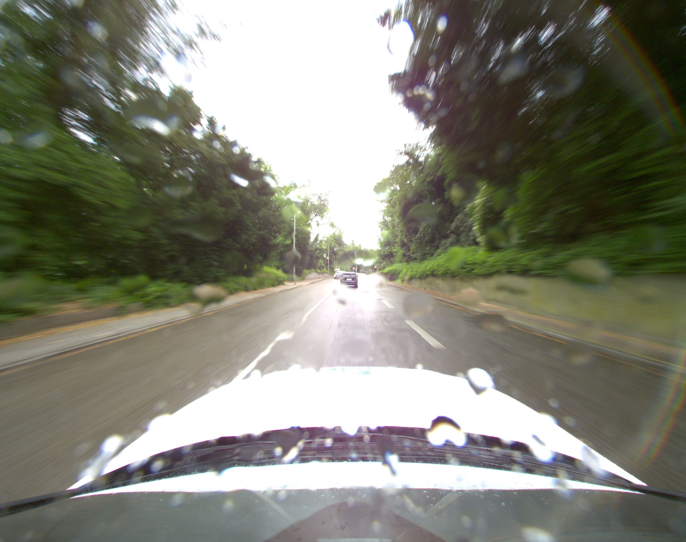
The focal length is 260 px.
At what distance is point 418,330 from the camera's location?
22.7 feet

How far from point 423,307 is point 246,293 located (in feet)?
44.2

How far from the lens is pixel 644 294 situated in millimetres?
5392

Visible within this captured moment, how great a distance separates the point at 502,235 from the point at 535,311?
13.0 feet

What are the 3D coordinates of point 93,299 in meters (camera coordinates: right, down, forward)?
(-8.33, 0.99, 8.40)

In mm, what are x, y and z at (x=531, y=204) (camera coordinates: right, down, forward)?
(5886, -2043, 8204)

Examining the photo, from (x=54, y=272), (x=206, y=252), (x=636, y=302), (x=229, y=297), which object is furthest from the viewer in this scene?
(x=229, y=297)

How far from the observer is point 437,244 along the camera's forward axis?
2121 cm

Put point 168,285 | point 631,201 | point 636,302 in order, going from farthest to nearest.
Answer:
1. point 168,285
2. point 631,201
3. point 636,302

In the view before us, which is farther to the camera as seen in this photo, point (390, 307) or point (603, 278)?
point (390, 307)

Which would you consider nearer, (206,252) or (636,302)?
(636,302)

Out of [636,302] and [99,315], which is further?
[99,315]

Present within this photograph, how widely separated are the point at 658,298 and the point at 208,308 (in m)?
14.0

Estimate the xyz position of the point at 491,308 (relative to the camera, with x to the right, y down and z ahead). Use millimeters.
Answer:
(5677, 1525, 10140)

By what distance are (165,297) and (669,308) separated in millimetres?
15854

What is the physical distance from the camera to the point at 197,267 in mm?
14249

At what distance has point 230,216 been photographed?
14164 millimetres

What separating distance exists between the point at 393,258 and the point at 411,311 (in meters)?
38.2

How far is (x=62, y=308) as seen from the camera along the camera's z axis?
7576 millimetres

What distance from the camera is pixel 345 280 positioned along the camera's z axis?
25.5m

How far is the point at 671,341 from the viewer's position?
194 inches

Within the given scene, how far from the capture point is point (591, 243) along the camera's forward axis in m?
6.49

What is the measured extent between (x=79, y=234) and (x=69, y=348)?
439 cm
